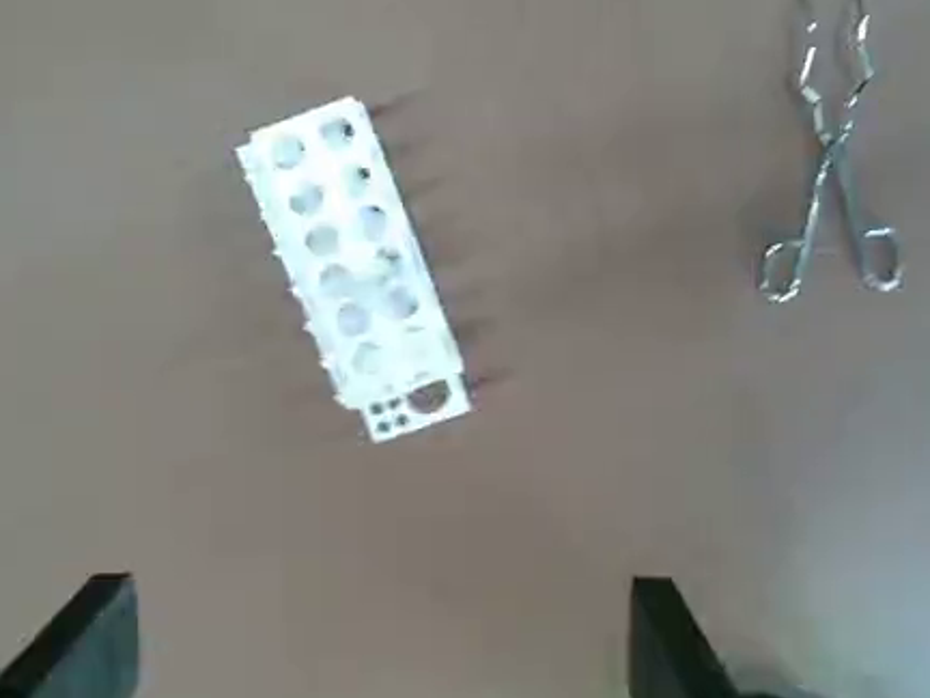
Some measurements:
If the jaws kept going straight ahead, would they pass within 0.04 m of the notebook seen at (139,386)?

There isn't a notebook in this view.

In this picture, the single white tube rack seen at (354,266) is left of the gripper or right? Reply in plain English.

Hmm, left.

